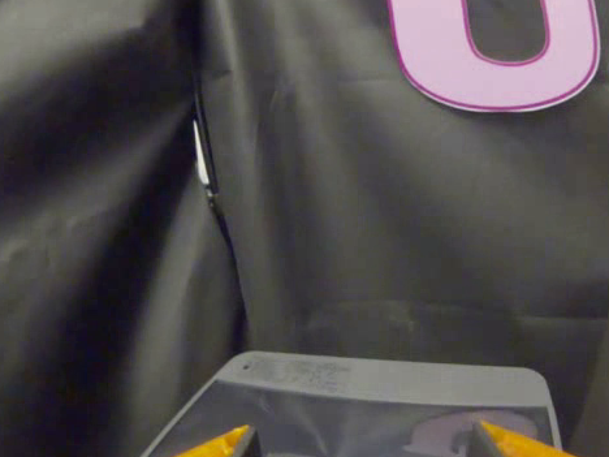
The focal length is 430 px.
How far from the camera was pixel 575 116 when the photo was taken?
0.307 meters

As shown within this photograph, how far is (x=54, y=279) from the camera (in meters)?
0.337

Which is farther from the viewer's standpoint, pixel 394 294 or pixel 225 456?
pixel 394 294

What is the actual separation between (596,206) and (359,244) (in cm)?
23.4

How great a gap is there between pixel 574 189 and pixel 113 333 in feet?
1.522

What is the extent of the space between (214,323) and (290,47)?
1.141ft

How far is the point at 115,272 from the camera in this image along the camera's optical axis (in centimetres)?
39.0

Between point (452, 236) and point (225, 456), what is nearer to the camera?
point (225, 456)

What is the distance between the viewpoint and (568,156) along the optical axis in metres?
0.322

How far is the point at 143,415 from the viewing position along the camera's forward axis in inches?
15.47

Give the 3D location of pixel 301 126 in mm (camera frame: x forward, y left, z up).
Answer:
(415, 5, 116)

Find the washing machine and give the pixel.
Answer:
[371,405]

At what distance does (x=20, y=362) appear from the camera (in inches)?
11.78

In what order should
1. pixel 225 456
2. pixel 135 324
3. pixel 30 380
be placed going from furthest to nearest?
pixel 135 324 > pixel 30 380 > pixel 225 456

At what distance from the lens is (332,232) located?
0.429 m

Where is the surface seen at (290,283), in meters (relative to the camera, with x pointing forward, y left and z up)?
(0.460, 0.016, -0.068)

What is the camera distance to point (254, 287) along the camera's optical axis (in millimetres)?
475

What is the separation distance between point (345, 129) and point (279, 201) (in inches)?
4.26
